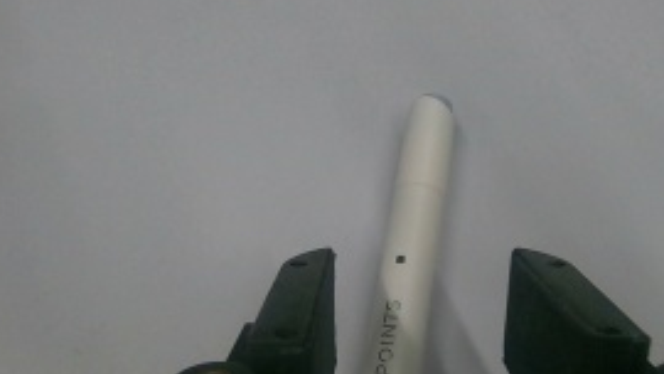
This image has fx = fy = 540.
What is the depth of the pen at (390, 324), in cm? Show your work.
Real size ≈ 1.3 cm
Edge pixels: (370, 321), (425, 330)
Apparent size = √((425 - 370)² + (330 - 321)²) = 56 px
Depth = focal length · real size / apparent size = 540 · 1.3 / 56 = 12.5 cm
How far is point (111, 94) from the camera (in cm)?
16.3
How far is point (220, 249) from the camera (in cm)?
14.1
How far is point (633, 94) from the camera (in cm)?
15.3
